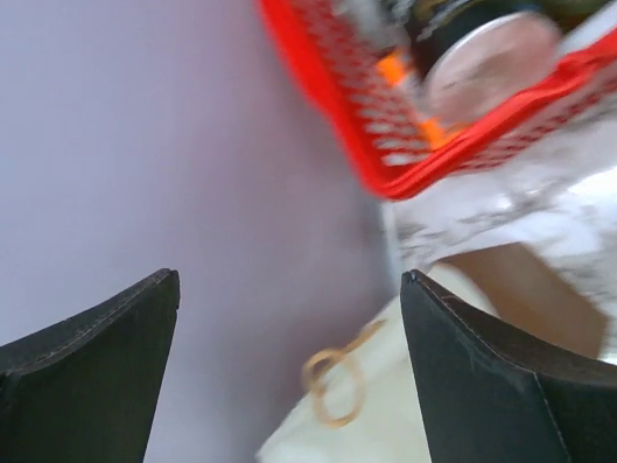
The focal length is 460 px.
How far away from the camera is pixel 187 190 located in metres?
0.368

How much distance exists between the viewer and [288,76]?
19.91 inches

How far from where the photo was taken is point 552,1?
0.344 metres

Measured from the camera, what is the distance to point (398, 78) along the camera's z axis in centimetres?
46.3

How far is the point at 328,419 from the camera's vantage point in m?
0.316

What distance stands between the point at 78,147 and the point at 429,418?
28.2cm

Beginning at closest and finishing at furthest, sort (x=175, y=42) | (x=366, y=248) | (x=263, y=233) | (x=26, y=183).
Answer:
(x=26, y=183) < (x=175, y=42) < (x=263, y=233) < (x=366, y=248)

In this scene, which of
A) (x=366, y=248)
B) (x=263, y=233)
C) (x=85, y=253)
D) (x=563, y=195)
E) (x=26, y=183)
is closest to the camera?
(x=26, y=183)

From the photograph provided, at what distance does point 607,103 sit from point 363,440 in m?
0.395

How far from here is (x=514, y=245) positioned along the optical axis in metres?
0.490

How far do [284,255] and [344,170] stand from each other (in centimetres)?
16.3

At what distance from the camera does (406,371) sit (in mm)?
295

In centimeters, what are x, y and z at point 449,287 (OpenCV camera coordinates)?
(8.4, 3.3, 27.4)

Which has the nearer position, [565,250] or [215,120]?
[215,120]

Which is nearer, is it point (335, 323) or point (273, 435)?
point (273, 435)

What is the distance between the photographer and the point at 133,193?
0.329 m

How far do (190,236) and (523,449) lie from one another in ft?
1.065

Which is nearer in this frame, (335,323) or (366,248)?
(335,323)

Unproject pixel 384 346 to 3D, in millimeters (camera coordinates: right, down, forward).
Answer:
(48, 74, 294)

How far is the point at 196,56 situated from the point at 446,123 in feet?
0.743

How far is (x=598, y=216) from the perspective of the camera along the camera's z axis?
45.1 cm

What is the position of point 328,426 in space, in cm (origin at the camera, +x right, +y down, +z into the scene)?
(1.4, 13.6, 32.2)

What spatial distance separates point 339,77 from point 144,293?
0.318 meters
